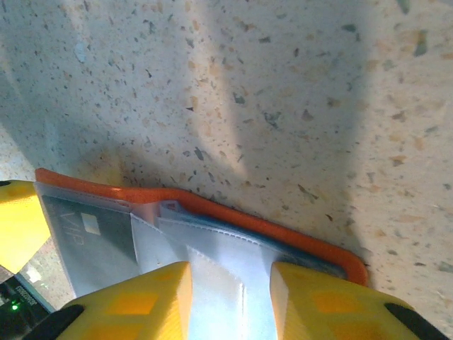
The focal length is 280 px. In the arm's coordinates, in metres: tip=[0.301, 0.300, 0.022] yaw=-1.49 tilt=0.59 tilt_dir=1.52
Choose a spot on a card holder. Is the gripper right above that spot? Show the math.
Card holder: pixel (233, 212)
Going straight down, the gripper lands at: (239, 266)
Offset right in the image ~ -0.007 m
Offset up in the image ~ 0.017 m
Image right, in the arm's axes = (cos(yaw), sin(yaw)) = (cos(-1.49), sin(-1.49)) = (0.081, -0.997)
Image up, in the arm's axes = (-sin(yaw), cos(yaw)) = (0.997, 0.081)
Move = offset right * image right + offset up * image up = -0.007 * (0.081, -0.997) + 0.017 * (0.997, 0.081) = (0.016, 0.008) m
Goal = tip + move = (0.301, 0.300) + (0.016, 0.008) = (0.317, 0.308) m
Length of the move = sqrt(0.016**2 + 0.008**2) = 0.018 m
Lined up (within 0.02 m)? 0.018 < 0.02, so yes
